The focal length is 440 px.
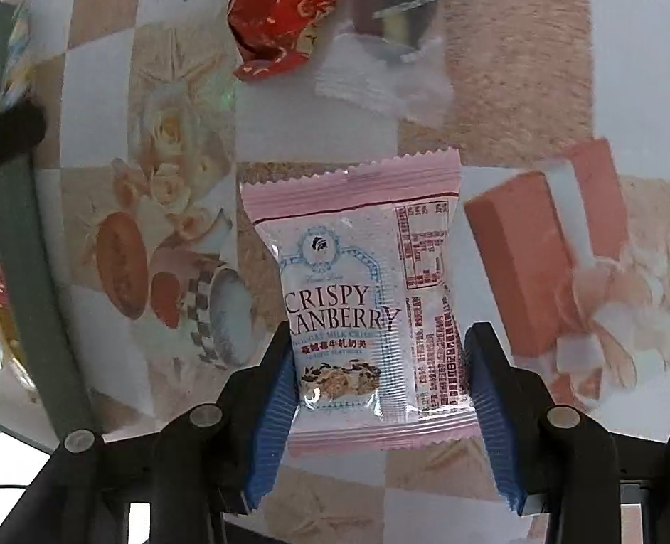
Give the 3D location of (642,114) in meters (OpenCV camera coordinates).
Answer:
(0.091, -0.045, 0.101)

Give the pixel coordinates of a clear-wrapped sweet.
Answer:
(395, 12)

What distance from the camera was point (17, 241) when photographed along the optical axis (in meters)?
0.18

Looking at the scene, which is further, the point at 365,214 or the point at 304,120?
the point at 304,120

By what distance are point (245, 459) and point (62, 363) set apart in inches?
7.31

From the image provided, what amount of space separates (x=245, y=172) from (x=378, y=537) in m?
0.17

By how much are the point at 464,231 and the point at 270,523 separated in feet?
0.57

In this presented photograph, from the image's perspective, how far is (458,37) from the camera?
0.12 m

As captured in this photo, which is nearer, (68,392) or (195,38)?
(195,38)

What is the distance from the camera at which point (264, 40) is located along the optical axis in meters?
0.13

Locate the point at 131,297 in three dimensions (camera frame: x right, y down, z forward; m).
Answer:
(-0.097, 0.014, 0.195)

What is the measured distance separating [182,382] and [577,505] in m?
0.18

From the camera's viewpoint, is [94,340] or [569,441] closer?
[569,441]

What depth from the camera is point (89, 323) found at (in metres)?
0.21

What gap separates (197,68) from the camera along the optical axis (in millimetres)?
154

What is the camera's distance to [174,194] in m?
0.17

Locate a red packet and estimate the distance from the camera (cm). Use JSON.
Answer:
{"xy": [284, 12], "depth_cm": 12.1}

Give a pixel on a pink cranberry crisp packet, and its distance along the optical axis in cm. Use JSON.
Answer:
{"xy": [362, 296], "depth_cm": 11.4}

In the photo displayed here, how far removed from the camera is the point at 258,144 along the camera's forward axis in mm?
151

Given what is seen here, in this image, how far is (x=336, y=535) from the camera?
18.3 centimetres
